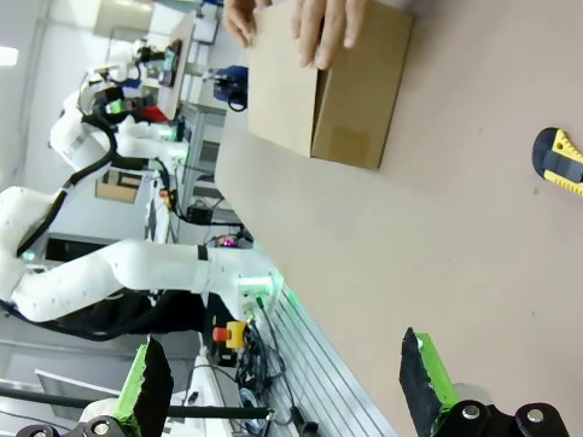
### I'm wondering how far pixel (40, 128) is from pixel (578, 80).
[A] 142.2cm
[B] 1285.9cm
[C] 617.2cm
[D] 296.3cm
C

### How far from the camera would you say pixel (53, 242) is?
[A] 177.1cm
[B] 308.8cm
[C] 938.6cm
[D] 538.4cm
D

### Is pixel (372, 225) in front of pixel (571, 295), as seen from the camera?
[A] Yes
[B] No
B

### Estimate the distance that separates pixel (571, 295) and pixel (564, 411).
[A] 4.4cm
[B] 8.1cm
[C] 2.4cm
B

### how much behind pixel (564, 411) is pixel (196, 287)
[A] 77.1cm
[B] 135.3cm
A

### Pixel (40, 128) vs pixel (578, 80): how much deeper into the scene is the first?
[A] 490.6cm
[B] 236.0cm
[C] 1019.6cm
A

### Checking: how far is pixel (53, 242) from pixel (196, 287)?
[A] 530.9cm
[B] 330.2cm
A

